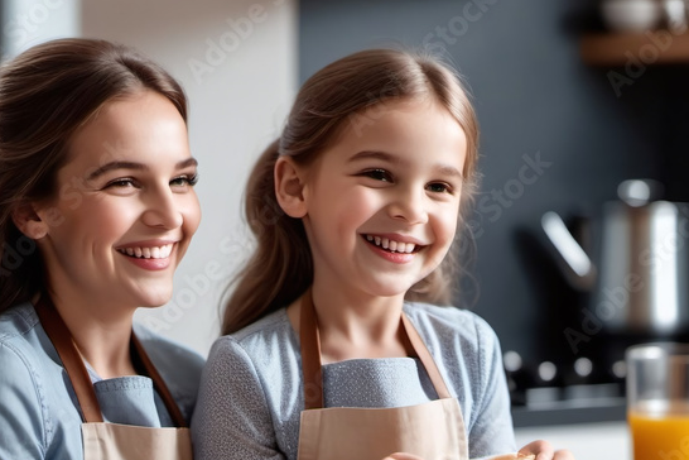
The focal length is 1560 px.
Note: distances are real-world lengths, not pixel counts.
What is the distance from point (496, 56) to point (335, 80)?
1.54 metres

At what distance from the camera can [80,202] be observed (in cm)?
139

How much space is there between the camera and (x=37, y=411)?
133 centimetres

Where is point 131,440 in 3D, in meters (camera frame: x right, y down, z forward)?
(-0.19, 0.19, 1.38)

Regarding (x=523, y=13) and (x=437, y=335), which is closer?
(x=437, y=335)

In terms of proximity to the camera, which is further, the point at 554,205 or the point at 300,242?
the point at 554,205

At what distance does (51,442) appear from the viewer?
1.34 meters

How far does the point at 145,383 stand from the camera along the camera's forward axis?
56.8 inches

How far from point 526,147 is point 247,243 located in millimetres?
961

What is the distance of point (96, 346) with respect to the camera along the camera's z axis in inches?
56.5

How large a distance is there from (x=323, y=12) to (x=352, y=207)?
1323 mm

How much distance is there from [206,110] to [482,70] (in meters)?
0.69

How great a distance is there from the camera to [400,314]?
5.03 ft

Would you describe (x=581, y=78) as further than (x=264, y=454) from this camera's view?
Yes

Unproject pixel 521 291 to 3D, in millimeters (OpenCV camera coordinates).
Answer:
(345, 119, 3026)

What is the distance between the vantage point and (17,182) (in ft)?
4.59

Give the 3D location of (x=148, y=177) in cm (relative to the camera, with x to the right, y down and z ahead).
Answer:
(-18, -5, 141)

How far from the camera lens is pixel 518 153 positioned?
302cm

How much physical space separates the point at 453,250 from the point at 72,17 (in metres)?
0.95

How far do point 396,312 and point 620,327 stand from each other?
1.58 m

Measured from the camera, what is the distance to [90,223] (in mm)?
1383
